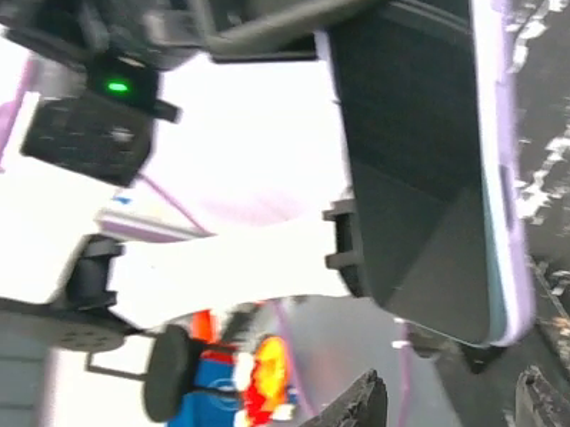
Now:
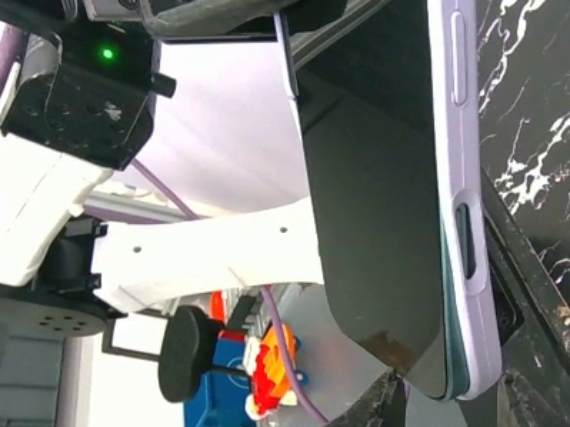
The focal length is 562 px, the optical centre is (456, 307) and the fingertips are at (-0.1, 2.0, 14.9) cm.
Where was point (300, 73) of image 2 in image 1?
[344, 82]
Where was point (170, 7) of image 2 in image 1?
[229, 27]
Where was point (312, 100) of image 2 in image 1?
[354, 104]
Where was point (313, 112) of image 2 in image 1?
[355, 113]
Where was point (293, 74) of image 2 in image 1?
[338, 83]
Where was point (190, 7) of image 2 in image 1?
[250, 25]
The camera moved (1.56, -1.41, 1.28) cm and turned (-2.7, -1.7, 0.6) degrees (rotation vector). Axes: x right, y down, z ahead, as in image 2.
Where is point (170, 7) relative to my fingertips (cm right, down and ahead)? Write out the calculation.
In image 1: (229, 27)
Lens distortion: small
Corrected for the turn = (229, 27) rotated by (2.7, 1.7, -0.6) degrees = (240, -1)
Parallax in x = 240 - 170 = 70 px
Pixels from centre = 240 - 456 = -216 px
Depth = (focal length * move right - pixels from centre * move ahead) / parallax = (562 * 1.56 - (-216) * 1.28) / 70 = (876.72 - (-276.48)) / 70 = 1153.2 / 70 = 16.5 cm
Right of the camera ~ -8.6 cm
Down from the camera ~ -9.0 cm
Offset = (right, down, depth) - fingertips = (-8.6, -9.0, 16.5) - (-0.1, 2.0, 14.9) = (-8.5, -11.0, 1.6) cm
Would closing now pinch that exact spot? no
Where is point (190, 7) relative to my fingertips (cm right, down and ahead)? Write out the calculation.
In image 1: (250, 25)
Lens distortion: small
Corrected for the turn = (250, 25) rotated by (2.7, 1.7, -0.6) degrees = (261, -4)
Parallax in x = 261 - 190 = 71 px
Pixels from centre = 261 - 456 = -195 px
Depth = (focal length * move right - pixels from centre * move ahead) / parallax = (562 * 1.56 - (-195) * 1.28) / 71 = (876.72 - (-249.6)) / 71 = 1126.32 / 71 = 15.9 cm
Right of the camera = (x - centre x) * depth / focal length = (190 - 456) * 15.9 / 562 = -7.5 cm
Down from the camera = (y - centre y) * depth / focal length = (7 - 307) * 15.9 / 562 = -8.5 cm
Offset = (right, down, depth) - fingertips = (-7.5, -8.5, 15.9) - (-0.1, 2.0, 14.9) = (-7.4, -10.5, 1.0) cm
Would closing now pinch that exact spot? no
